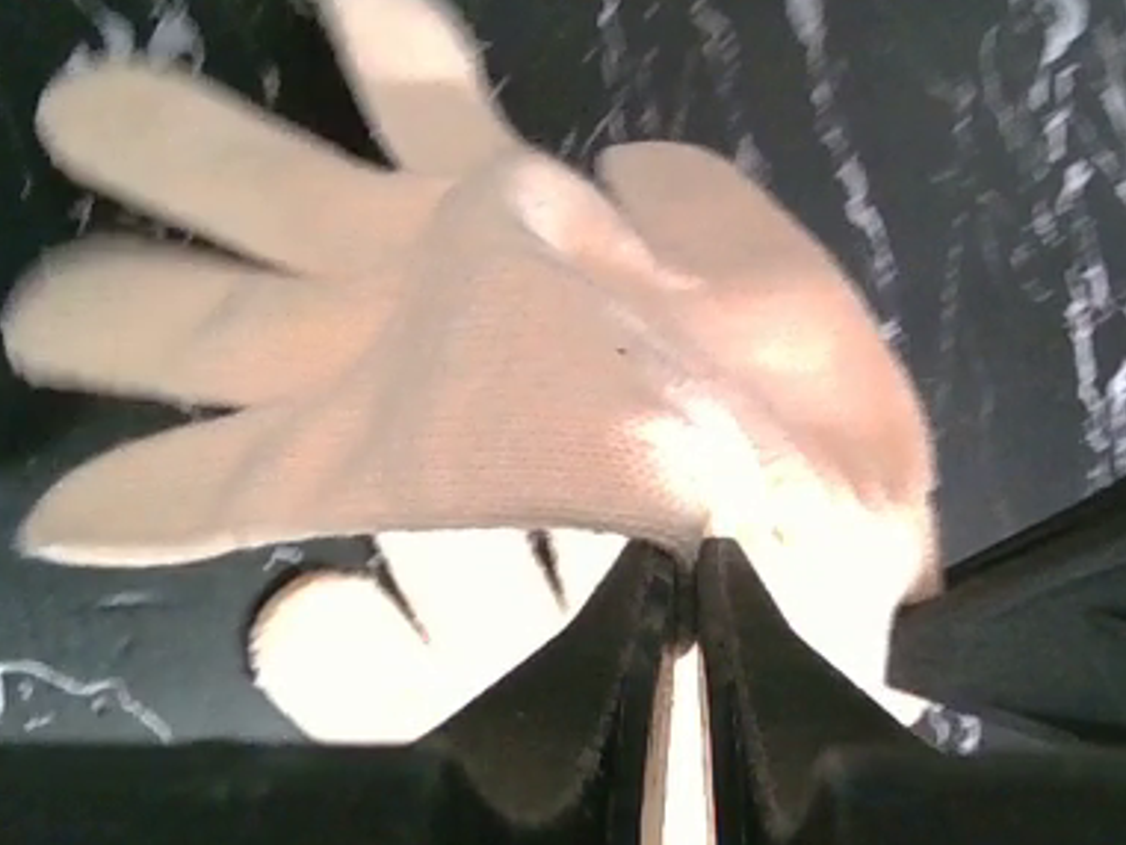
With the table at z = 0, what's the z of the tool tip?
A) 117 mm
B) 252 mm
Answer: A) 117 mm
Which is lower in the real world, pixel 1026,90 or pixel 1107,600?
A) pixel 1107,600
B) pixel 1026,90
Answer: B) pixel 1026,90
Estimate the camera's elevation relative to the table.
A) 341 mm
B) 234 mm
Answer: B) 234 mm
